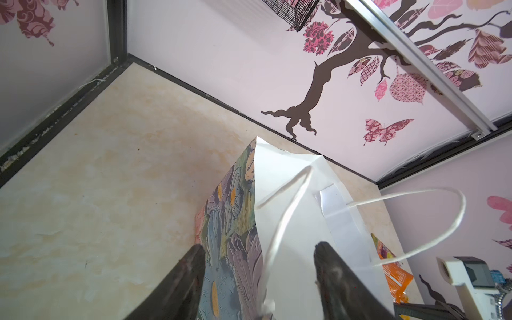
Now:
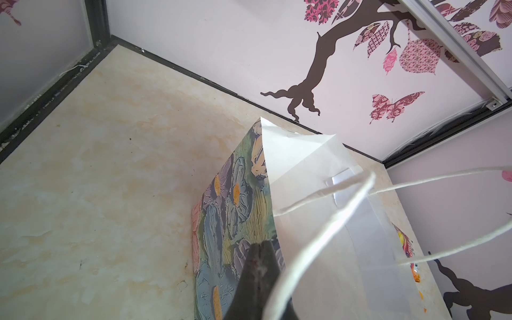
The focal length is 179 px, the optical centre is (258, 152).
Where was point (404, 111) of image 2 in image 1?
[396, 135]
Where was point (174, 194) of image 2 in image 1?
[174, 203]
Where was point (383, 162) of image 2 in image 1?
[377, 183]
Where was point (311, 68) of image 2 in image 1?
[308, 92]
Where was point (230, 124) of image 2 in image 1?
[231, 140]
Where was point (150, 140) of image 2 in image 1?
[156, 151]
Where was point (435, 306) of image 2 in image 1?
out of view
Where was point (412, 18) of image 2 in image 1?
[399, 55]
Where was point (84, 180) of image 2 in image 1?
[94, 186]
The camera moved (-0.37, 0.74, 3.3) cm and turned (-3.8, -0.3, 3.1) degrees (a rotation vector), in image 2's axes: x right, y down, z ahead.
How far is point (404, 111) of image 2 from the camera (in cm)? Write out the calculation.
Match in image 1: (396, 135)
Lens distortion: small
Without the rotation = (396, 135) rotated by (3.8, 0.3, -3.1) degrees = (397, 115)
Parallax in x = 397 - 404 = -7 px, too small to triangulate
Depth by eye ≈ 69.8 cm
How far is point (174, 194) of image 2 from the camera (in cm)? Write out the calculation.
Match in image 1: (174, 203)
Lens distortion: small
Without the rotation = (174, 203) rotated by (3.8, 0.3, -3.1) degrees = (179, 195)
Parallax in x = 179 - 174 = 5 px, too small to triangulate
Depth by eye ≈ 35.0 cm
